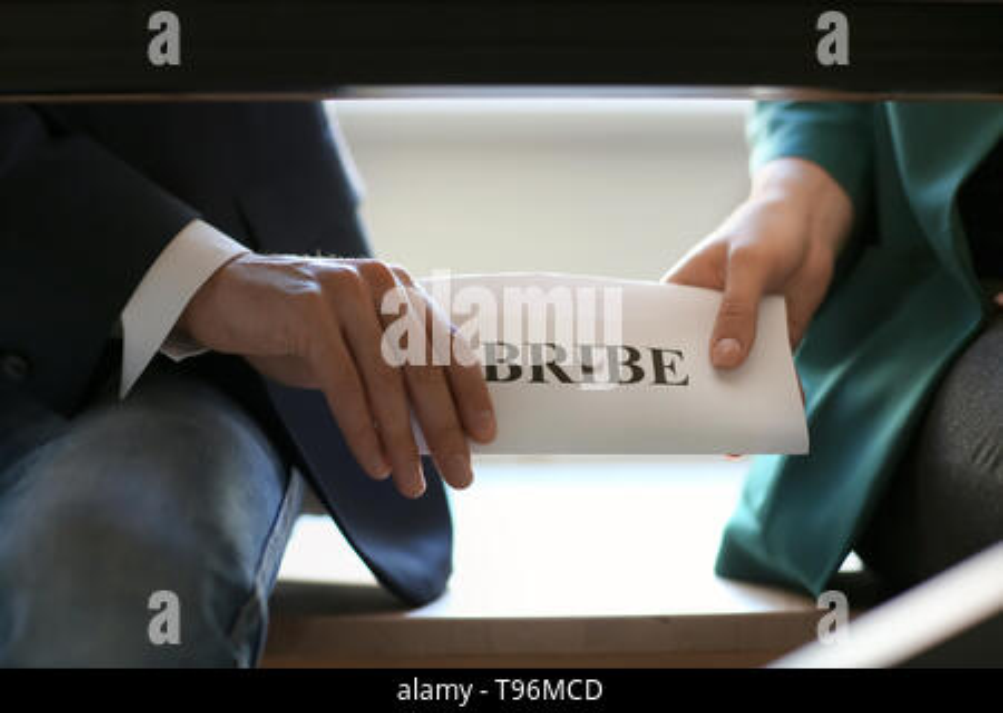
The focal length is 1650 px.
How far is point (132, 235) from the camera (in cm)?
83.1
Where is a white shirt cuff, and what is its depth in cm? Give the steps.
Position in the image: (170, 297)
Edges: (119, 395), (210, 226)
Size in the image = √((210 − 119)² + (395 − 226)²) = 192 px
True size ≈ 9.5 cm
Depth = focal length × true size / size in the image = 1650 × 9.5 / 192 = 81.6 cm
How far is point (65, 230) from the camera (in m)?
0.84
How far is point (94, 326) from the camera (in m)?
0.82
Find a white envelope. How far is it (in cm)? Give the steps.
Position in the image: (609, 386)
Edges: (422, 284), (801, 408)
Size in the image = √((801 − 422)² + (408 − 284)²) = 399 px
True size ≈ 18.9 cm
Depth = focal length × true size / size in the image = 1650 × 18.9 / 399 = 78.2 cm
